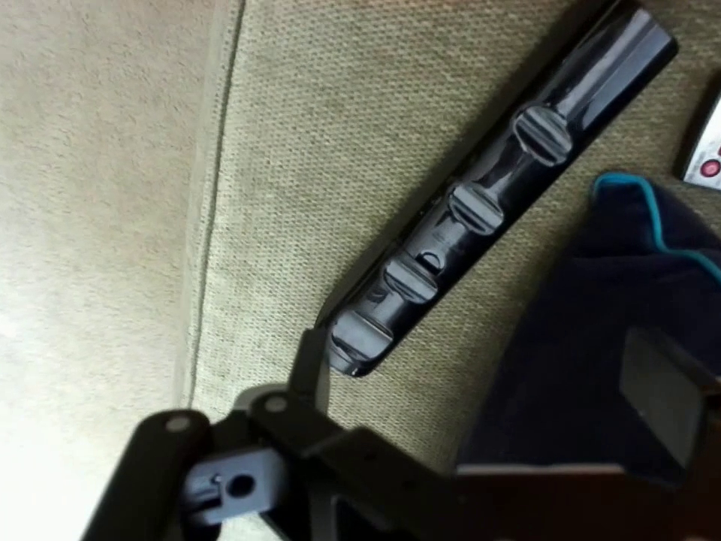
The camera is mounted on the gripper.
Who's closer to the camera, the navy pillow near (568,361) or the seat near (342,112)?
Closer: the navy pillow
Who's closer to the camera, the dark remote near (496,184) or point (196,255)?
Closer: the dark remote near (496,184)
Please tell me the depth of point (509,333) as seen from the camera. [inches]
It's about 12.4 in away.
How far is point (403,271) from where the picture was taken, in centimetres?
It's about 28.3 cm away.
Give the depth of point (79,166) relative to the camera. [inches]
I'd say 32.4 in.
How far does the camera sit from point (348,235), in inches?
It's roughly 12.0 in from the lens.
